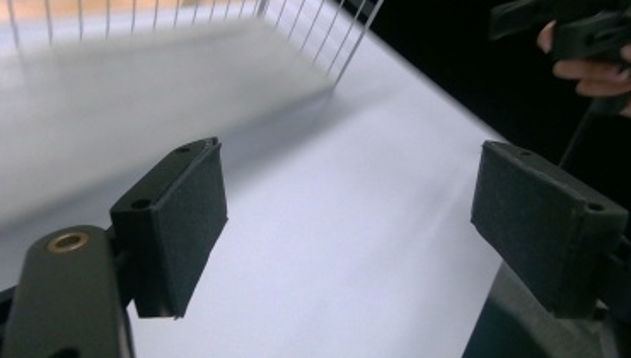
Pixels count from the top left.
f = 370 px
<question>How far away from the viewer does pixel <609, 106> sit (inches)?</question>
<answer>13 inches</answer>
<question>What distance is pixel <19, 178> from the camera at (inches)?</question>
<answer>10 inches</answer>
<question>Not the pixel distance, the real one: how far is pixel <19, 178> from pixel <128, 210> (inches)?</question>
<answer>10 inches</answer>
<question>In terms of distance to the camera, which is greater: pixel <302, 326> or pixel <217, 77>?</question>
<answer>pixel <217, 77></answer>
<question>Looking at this photo, what's the depth of pixel <312, 79> (inches)?</question>
<answer>19 inches</answer>
